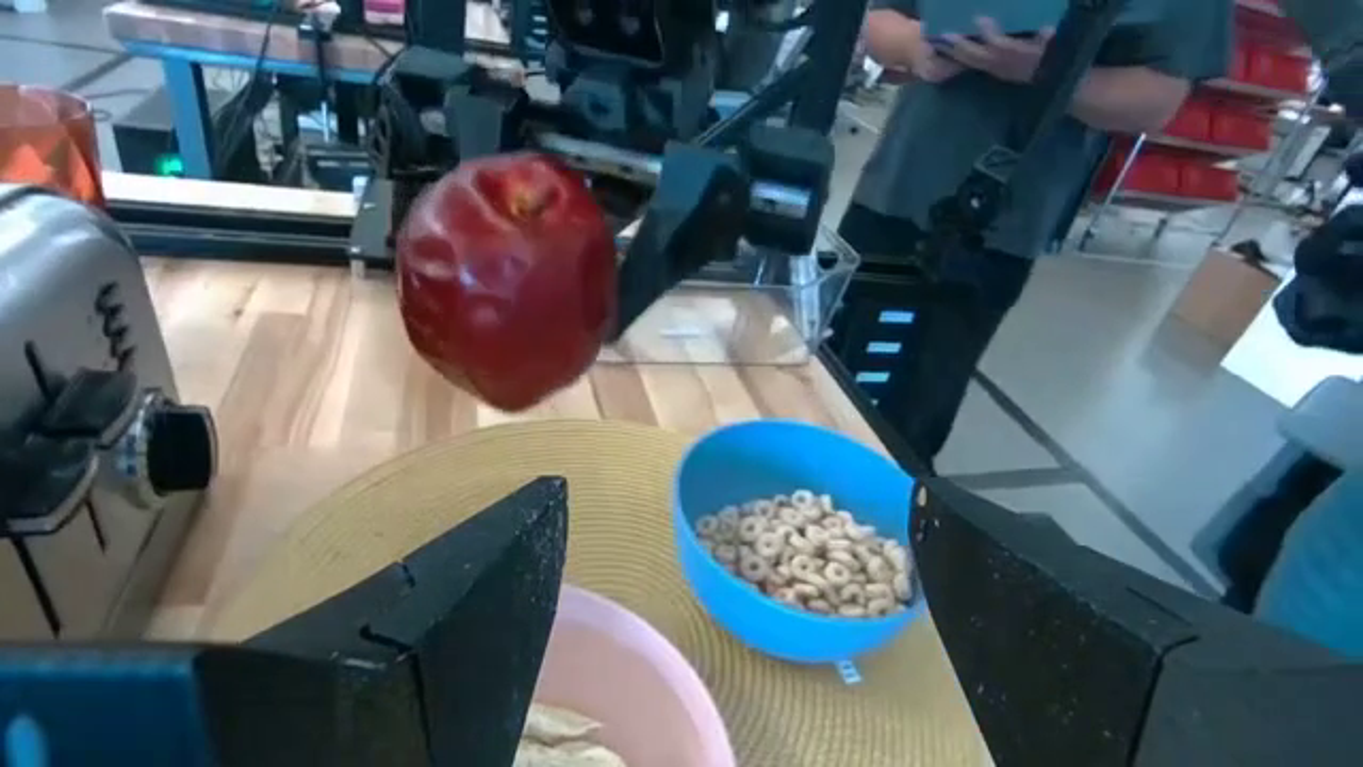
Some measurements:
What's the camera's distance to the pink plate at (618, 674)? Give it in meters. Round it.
0.33
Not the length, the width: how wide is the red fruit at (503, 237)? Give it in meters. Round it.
0.07
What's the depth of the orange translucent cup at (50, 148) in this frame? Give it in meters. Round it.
0.42
